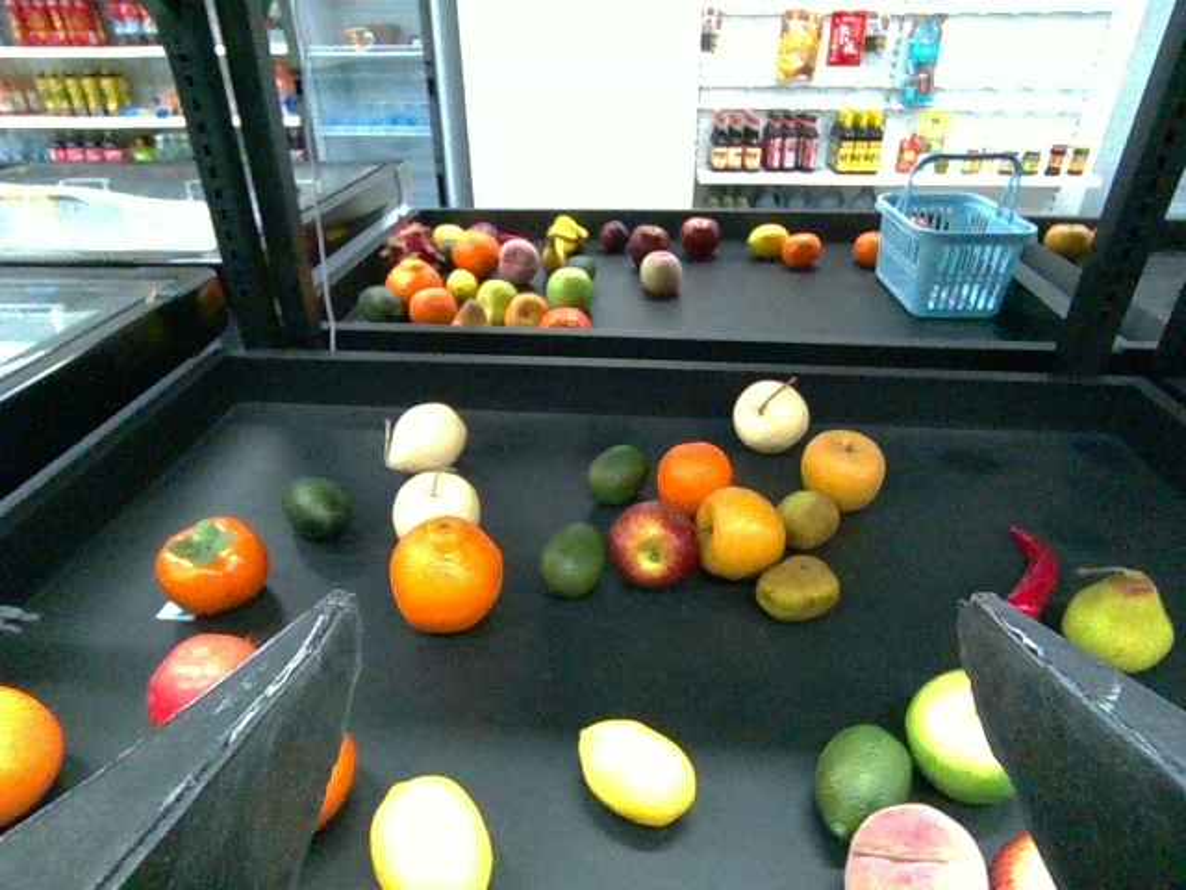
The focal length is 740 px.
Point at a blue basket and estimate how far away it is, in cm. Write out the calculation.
Position in the image: (955, 251)
Endpoints: (883, 236), (1036, 236)
Span in pixels = 1036 - 883 = 153 px
True span: about 32.7 cm
Distance from the camera = focal length * true span / span in pixels = 740 * 32.7 / 153 = 158.2 cm
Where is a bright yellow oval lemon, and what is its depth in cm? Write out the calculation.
Position in the image: (634, 772)
Endpoints: (578, 740), (693, 804)
Span in pixels = sqrt((693 - 578)^2 + (804 - 740)^2) = 132 px
True span: about 9.0 cm
Distance from the camera = focal length * true span / span in pixels = 740 * 9.0 / 132 = 50.5 cm
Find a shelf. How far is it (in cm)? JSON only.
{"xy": [1038, 503], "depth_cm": 83.2}
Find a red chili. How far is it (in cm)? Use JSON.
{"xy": [1033, 570], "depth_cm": 69.9}
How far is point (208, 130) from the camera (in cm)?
86.1
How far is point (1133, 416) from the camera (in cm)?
95.0
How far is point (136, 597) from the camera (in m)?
0.694
